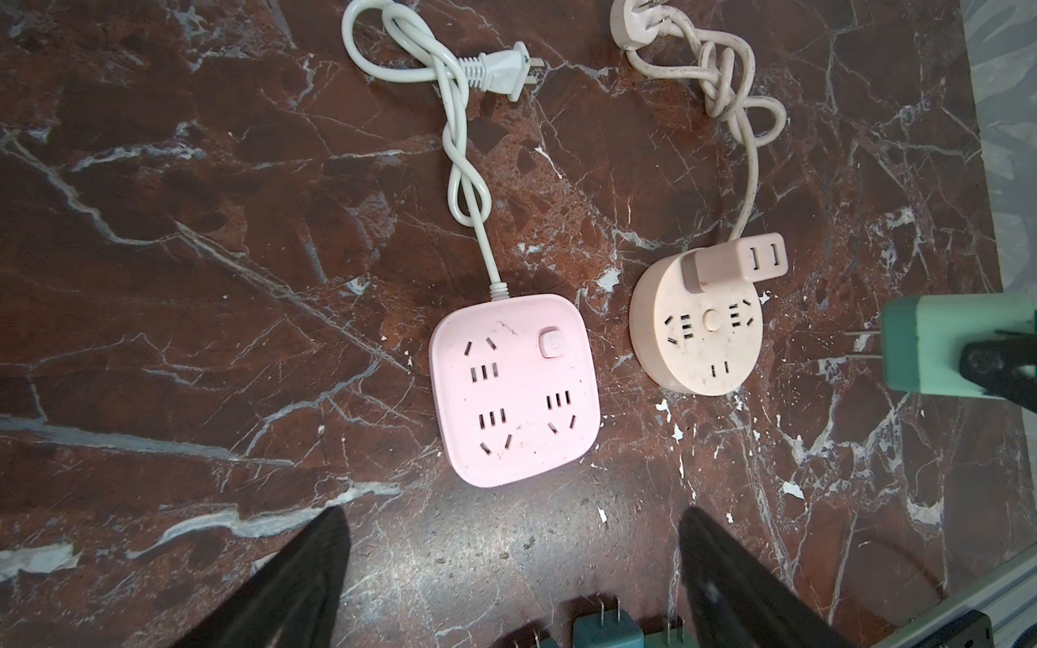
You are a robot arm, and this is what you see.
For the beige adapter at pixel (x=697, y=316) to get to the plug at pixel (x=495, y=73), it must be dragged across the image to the left.
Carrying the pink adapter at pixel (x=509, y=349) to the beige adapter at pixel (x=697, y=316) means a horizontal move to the right in the frame.
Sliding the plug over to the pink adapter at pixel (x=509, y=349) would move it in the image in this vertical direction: down.
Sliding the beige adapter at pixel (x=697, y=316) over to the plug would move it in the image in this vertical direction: up.
